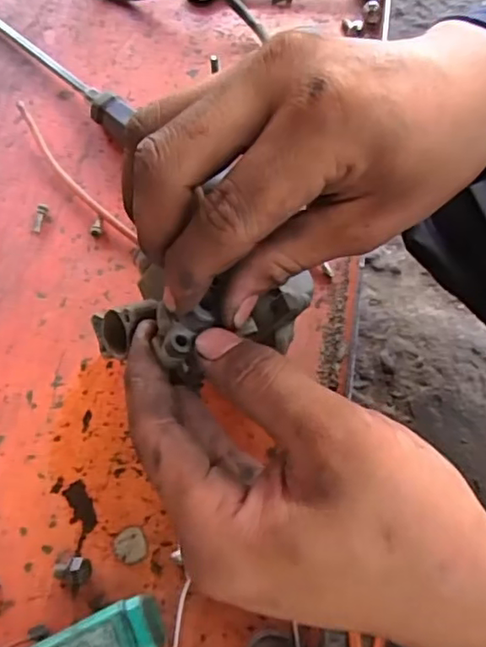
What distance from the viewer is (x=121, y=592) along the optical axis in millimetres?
264

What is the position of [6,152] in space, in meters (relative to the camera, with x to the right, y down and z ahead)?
(-0.142, -0.104, 0.346)

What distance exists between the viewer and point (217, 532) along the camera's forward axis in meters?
0.178

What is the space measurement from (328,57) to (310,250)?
0.063 meters

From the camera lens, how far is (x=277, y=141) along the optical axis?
16.7cm

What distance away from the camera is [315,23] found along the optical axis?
38.2cm

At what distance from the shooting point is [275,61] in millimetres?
170

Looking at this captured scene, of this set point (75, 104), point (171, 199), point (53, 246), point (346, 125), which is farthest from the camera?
point (75, 104)

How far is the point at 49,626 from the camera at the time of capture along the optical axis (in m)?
0.259

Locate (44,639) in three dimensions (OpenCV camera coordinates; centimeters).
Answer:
(-8.0, 12.5, 24.8)

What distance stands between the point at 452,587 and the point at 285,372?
72mm

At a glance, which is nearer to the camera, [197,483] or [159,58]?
[197,483]

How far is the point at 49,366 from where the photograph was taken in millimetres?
300

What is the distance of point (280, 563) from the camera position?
0.171 meters

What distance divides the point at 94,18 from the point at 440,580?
1.251 feet

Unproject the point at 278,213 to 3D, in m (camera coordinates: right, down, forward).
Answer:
(0.010, -0.033, 0.173)

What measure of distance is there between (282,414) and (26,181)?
9.40 inches

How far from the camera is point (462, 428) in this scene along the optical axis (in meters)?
0.725

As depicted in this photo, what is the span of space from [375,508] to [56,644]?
15.2 cm

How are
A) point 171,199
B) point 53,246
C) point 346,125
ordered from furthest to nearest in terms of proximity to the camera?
point 53,246 > point 171,199 > point 346,125

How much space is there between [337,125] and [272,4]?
0.277 meters

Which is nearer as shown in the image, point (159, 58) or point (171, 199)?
point (171, 199)
